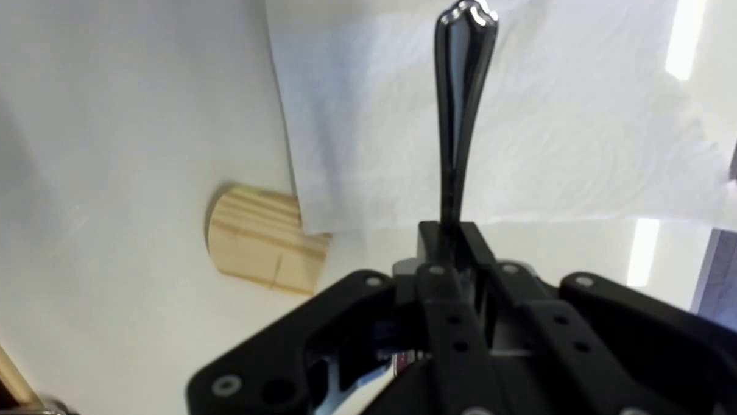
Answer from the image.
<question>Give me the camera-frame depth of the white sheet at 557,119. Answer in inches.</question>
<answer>9</answer>
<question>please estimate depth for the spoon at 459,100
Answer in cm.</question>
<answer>14</answer>
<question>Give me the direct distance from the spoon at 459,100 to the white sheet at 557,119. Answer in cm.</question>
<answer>10</answer>
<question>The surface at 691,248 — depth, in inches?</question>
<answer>10</answer>
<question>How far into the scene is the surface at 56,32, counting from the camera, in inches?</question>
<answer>8</answer>
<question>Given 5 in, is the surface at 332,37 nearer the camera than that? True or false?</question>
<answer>False.</answer>
